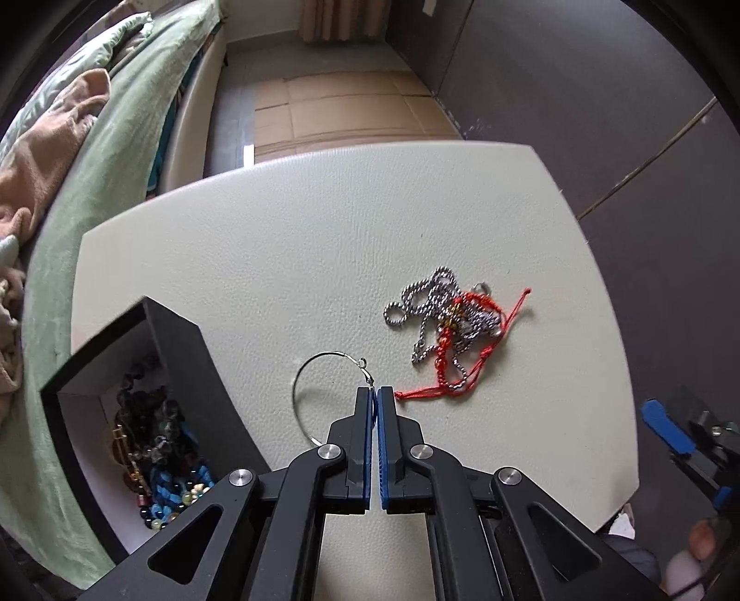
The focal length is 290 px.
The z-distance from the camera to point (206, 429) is 9.5 centimeters.
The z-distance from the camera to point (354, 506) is 6.6 centimeters.
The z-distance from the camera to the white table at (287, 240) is 16.3 centimeters.
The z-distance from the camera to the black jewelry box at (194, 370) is 11.2 centimeters.
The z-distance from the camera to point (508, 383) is 15.9 centimeters.
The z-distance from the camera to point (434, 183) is 18.6 centimeters.
